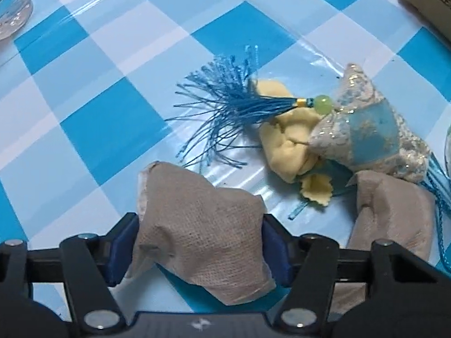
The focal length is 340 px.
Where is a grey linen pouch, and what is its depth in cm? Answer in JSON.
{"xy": [203, 231], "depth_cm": 14.1}
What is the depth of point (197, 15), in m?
0.248
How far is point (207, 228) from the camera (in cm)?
14.2
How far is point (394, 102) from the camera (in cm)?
20.3
